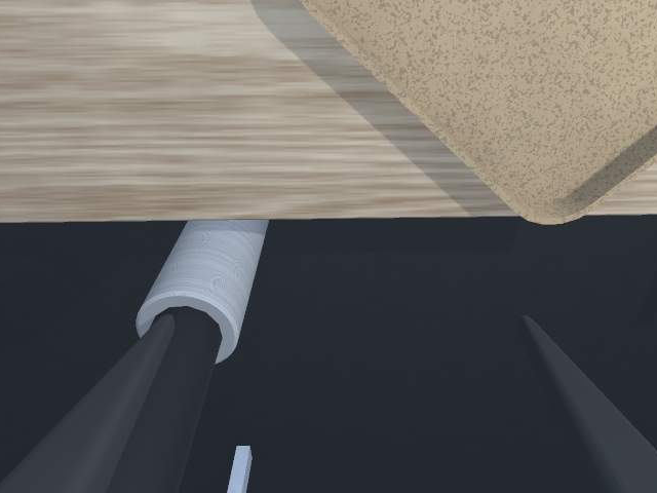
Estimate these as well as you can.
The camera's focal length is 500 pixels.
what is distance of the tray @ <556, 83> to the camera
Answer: About 35cm from the camera.
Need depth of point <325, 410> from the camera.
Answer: It's roughly 157cm from the lens.
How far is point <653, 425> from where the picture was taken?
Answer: Roughly 158cm.
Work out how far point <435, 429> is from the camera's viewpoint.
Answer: Roughly 161cm.
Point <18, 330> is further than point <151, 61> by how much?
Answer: Roughly 107cm farther from the camera.
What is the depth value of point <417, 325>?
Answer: It's about 138cm away.
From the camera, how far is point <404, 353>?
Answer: Maybe 144cm.
